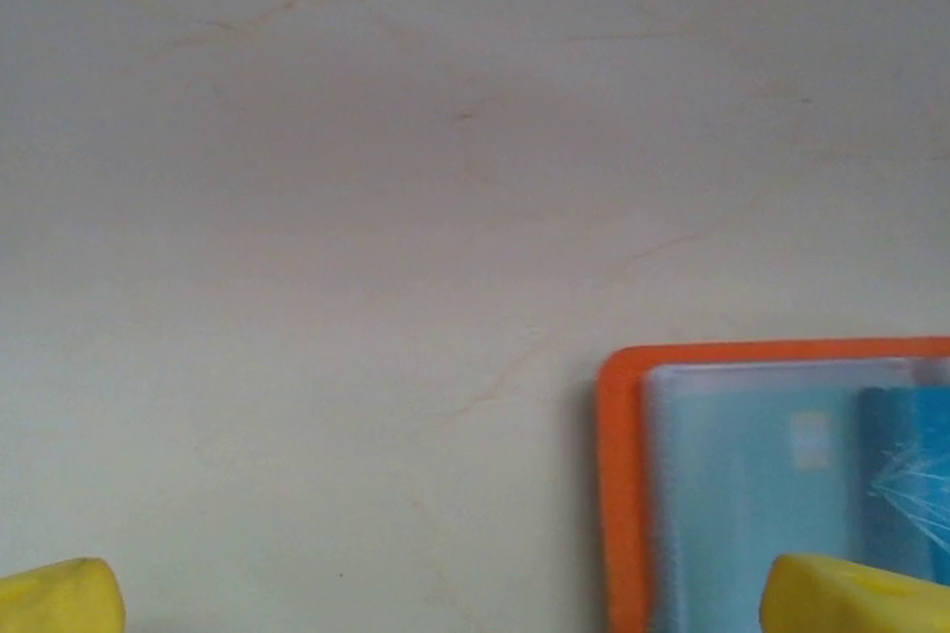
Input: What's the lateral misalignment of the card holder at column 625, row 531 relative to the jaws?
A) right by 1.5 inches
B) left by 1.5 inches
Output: A) right by 1.5 inches
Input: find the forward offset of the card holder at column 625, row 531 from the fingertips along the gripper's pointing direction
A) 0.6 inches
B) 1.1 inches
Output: B) 1.1 inches
